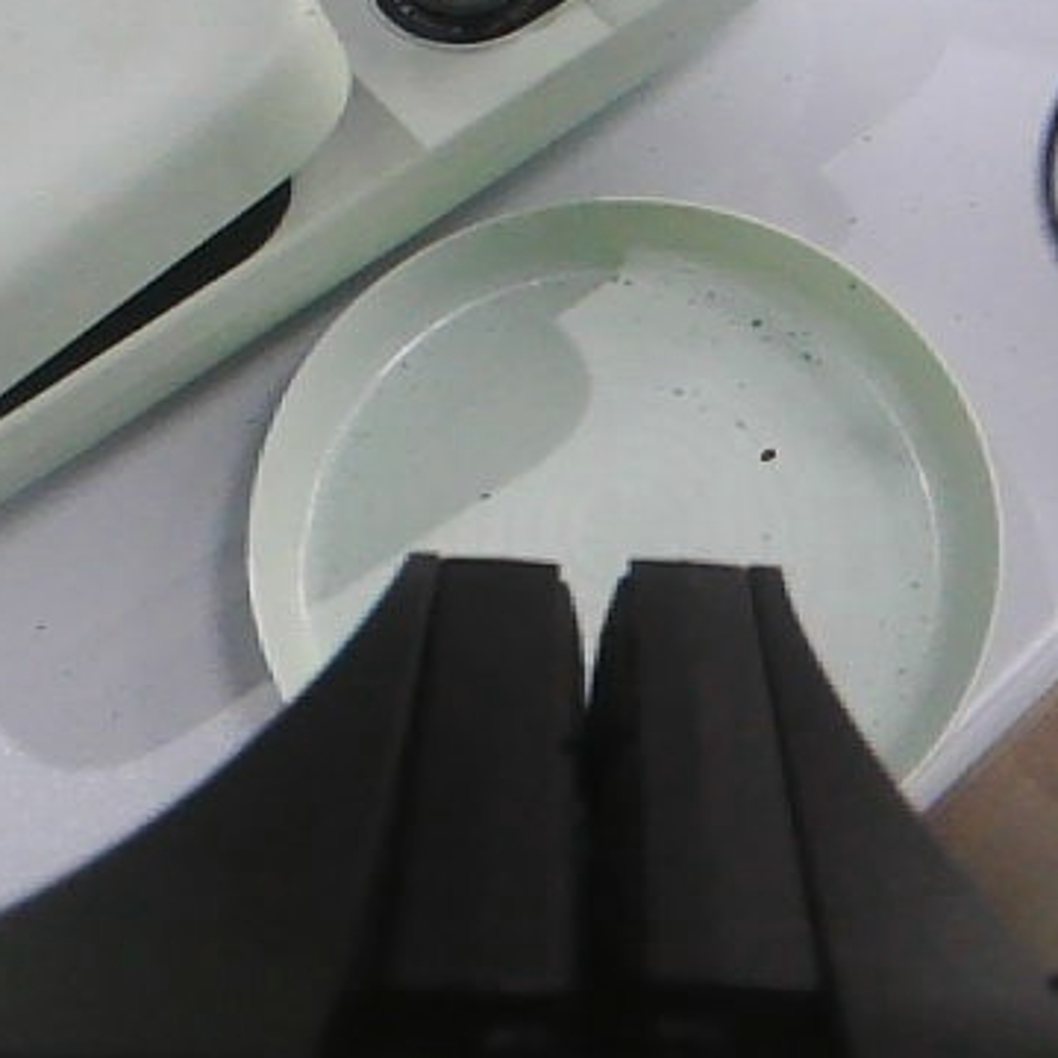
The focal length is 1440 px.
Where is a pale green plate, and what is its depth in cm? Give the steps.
Location: (589, 386)
Opposite edges: (277, 420), (994, 517)
Size in pixels = sqrt((994 - 277)^2 + (517 - 420)^2) = 724 px
Real size ≈ 18.3 cm
Distance from the camera = focal length * real size / size in pixels = 1440 * 18.3 / 724 = 36.4 cm
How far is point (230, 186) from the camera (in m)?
0.321
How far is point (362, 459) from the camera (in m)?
0.380
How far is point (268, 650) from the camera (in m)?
0.337
